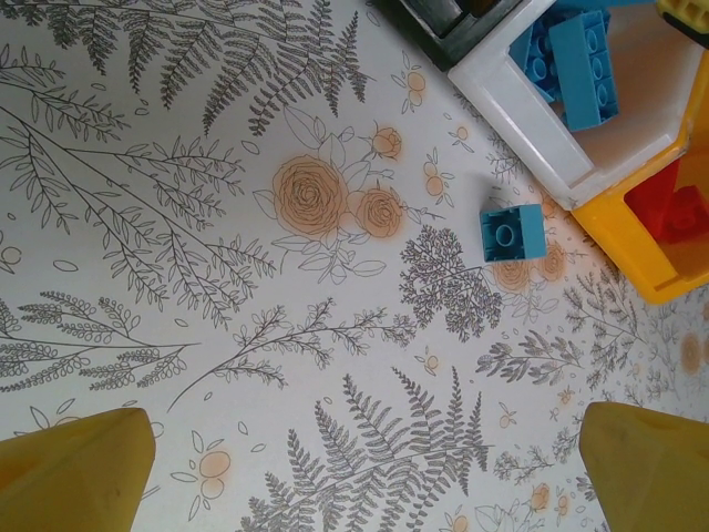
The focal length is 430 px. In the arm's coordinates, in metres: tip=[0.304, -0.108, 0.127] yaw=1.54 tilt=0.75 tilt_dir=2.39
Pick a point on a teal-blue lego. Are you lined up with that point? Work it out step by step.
Teal-blue lego: pixel (513, 232)
Going straight down, the gripper lands at: (230, 364)
Error right in the picture ≈ 0.157 m
Error up in the picture ≈ 0.067 m
Picture right, in the arm's axes = (cos(yaw), sin(yaw)) = (cos(1.54), sin(1.54)) = (0.031, 1.000)
Picture up, in the arm's axes = (-sin(yaw), cos(yaw)) = (-1.000, 0.031)
Move = error right * picture right + error up * picture up = 0.157 * (0.031, 1.000) + 0.067 * (-1.000, 0.031) = (-0.062, 0.159) m
New position = tip + move = (0.304, -0.108) + (-0.062, 0.159) = (0.242, 0.051) m
Distance to move = sqrt((-0.062)^2 + 0.159^2) = 0.171 m
Lined up (within 0.02 m)? 0.171 >= 0.02, so no
